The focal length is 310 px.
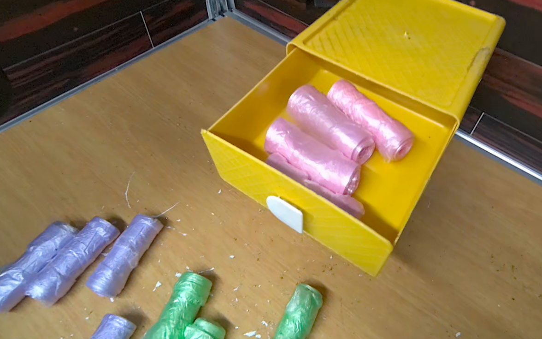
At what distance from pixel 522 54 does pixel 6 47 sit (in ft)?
2.735

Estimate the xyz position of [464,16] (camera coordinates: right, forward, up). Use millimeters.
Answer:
(236, 359, 173)

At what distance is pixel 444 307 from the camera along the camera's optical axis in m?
0.367

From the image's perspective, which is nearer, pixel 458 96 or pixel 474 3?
pixel 458 96

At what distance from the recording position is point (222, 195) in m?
0.501

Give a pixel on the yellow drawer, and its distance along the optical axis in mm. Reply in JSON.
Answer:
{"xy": [330, 230], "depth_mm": 259}

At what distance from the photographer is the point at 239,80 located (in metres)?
0.671

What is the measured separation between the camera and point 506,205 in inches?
17.65

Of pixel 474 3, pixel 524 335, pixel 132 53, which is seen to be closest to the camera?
pixel 524 335

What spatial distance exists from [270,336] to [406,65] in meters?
0.327

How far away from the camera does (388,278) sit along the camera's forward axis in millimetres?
397

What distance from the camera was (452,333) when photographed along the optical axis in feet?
1.139

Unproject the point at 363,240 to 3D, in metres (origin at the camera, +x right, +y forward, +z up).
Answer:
(0.074, 0.232, -0.053)

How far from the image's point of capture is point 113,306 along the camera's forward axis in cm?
40.9

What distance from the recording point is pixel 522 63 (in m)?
0.435

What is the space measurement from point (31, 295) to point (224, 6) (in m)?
0.708

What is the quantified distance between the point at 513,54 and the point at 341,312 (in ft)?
1.454

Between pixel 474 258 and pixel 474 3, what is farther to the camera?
pixel 474 3
